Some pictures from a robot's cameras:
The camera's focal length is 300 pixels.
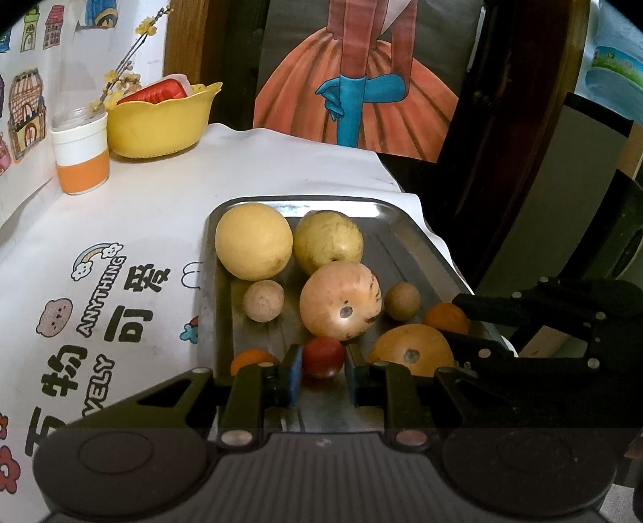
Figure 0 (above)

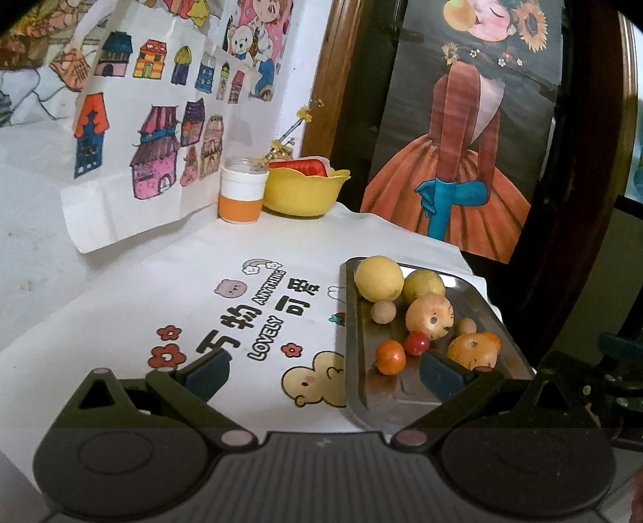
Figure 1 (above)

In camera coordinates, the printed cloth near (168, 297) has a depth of 26.9 centimeters.
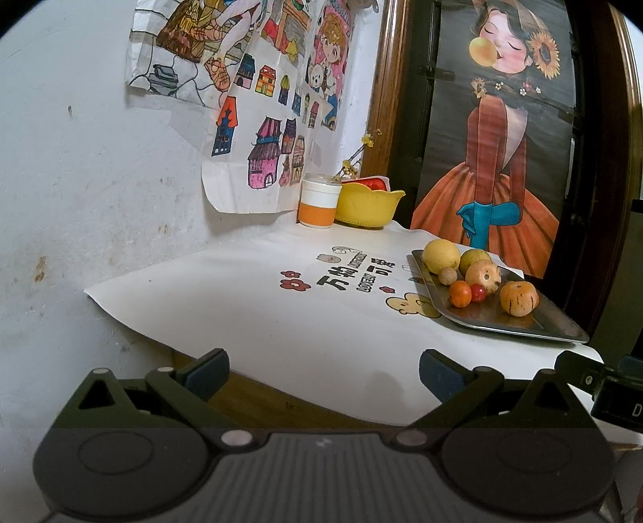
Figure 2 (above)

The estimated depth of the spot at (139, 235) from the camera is 24.5 centimeters.
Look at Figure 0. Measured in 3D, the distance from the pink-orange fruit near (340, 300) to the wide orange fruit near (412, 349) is 4.8 centimeters.
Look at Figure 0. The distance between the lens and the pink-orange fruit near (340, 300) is 16.8 centimeters.
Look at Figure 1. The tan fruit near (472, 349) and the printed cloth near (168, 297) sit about 29.0 centimeters from each other.
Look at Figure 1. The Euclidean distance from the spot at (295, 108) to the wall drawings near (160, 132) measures 46.3 centimeters.
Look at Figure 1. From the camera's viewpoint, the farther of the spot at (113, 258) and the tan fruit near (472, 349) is the spot at (113, 258).
